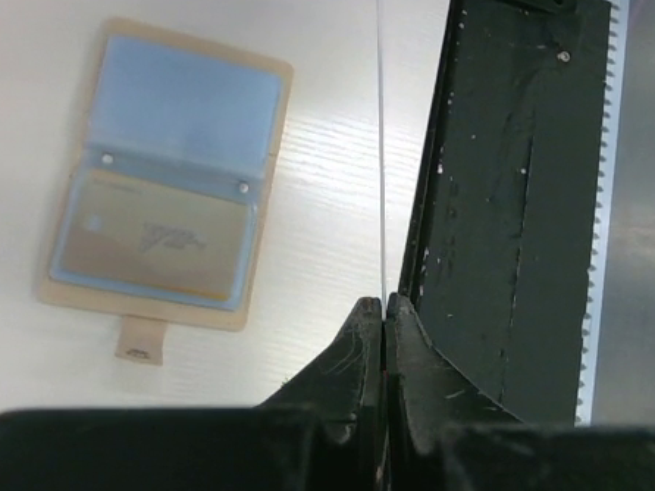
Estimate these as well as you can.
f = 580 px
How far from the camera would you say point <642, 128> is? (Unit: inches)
Roughly 15.6 in.

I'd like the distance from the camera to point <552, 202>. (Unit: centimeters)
Roughly 36.9 cm.

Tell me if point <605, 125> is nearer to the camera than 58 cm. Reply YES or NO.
YES.

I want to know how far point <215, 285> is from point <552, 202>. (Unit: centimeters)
Roughly 22.2 cm.

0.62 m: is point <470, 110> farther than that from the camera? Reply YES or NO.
NO.

